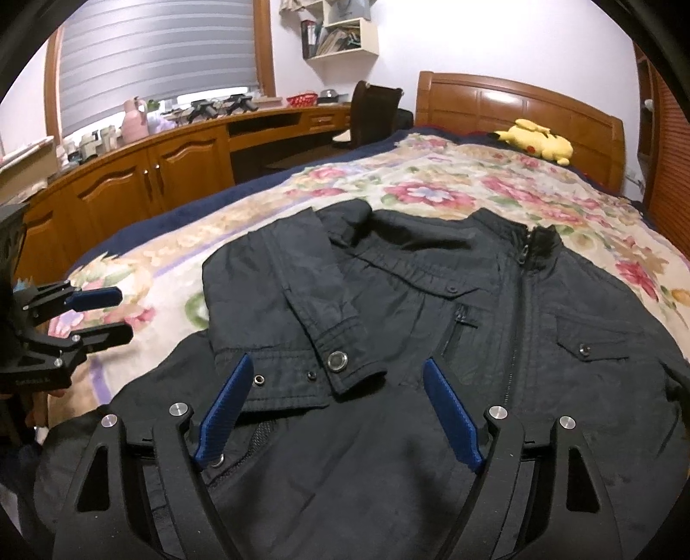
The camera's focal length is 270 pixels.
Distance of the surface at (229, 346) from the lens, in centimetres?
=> 19.0 centimetres.
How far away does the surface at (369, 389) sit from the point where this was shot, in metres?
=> 0.180 metres.
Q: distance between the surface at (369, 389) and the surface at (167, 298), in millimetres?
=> 274 millimetres.
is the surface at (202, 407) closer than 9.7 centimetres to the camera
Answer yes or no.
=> Yes.
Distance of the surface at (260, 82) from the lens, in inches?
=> 55.3 inches.
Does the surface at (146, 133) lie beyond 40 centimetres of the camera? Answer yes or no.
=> Yes.
